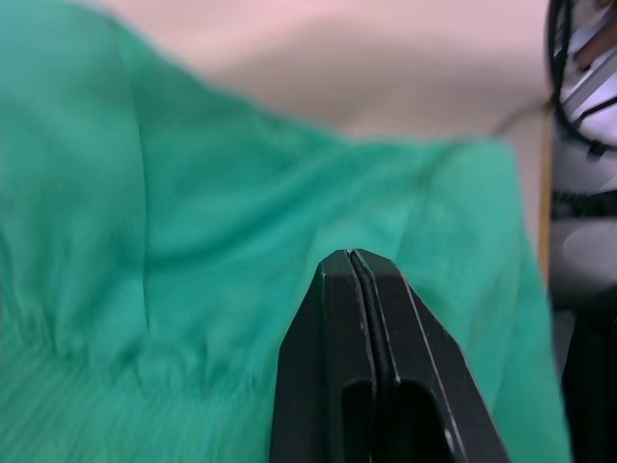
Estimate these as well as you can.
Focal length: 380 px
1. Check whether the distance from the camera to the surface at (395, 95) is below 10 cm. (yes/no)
No.
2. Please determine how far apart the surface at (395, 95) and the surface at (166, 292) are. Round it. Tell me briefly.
It's about 16 cm.
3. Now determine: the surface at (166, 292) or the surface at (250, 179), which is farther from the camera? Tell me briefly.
The surface at (250, 179) sits farther back.
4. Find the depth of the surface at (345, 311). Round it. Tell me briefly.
It's about 7 cm away.
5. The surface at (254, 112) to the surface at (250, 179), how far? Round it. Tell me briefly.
Estimated: 4 cm.
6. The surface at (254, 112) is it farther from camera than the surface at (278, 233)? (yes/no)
Yes.
